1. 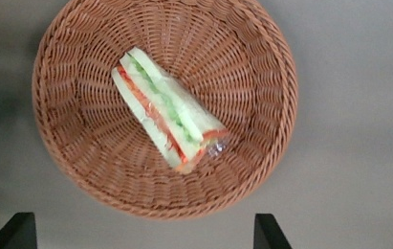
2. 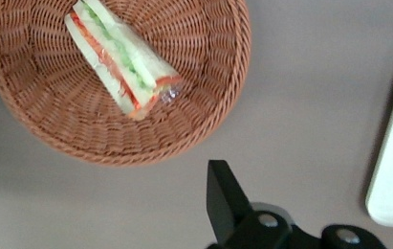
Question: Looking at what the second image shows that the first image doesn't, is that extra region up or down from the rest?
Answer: Down.

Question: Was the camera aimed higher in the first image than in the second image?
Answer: Yes.

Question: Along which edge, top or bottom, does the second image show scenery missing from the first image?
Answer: Bottom.

